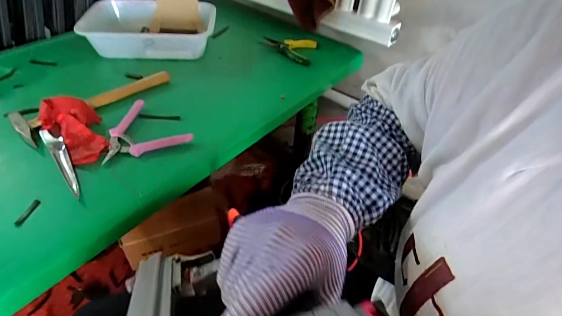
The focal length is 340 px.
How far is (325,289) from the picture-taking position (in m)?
0.229

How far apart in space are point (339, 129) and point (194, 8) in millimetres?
644

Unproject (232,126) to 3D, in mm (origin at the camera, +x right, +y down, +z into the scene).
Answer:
(-101, -65, 703)

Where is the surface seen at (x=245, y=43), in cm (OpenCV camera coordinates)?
(-8.3, -26.7, 78.0)

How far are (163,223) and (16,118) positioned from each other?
36.5cm

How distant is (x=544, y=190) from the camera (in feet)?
0.654

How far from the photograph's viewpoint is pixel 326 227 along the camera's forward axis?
26.3 centimetres

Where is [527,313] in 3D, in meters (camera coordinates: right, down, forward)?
(0.141, 0.089, 0.192)

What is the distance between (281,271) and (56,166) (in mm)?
439

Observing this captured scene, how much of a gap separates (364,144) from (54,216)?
411mm

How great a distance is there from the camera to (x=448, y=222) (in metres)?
0.251

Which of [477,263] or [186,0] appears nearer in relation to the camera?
[477,263]

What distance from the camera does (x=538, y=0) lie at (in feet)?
0.733

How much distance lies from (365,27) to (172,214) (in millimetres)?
628

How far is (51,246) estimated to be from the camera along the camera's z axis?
0.423m

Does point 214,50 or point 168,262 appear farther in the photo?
point 214,50

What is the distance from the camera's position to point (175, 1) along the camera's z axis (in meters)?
0.809

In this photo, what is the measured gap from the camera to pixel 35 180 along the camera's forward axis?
0.483m

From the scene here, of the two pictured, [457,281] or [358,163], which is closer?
[457,281]

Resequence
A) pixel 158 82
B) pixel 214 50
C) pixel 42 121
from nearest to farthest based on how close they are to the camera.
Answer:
pixel 42 121, pixel 158 82, pixel 214 50

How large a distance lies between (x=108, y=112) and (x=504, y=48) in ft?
1.935

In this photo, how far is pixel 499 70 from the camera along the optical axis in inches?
9.45

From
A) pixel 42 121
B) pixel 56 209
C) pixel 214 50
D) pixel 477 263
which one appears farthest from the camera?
pixel 214 50
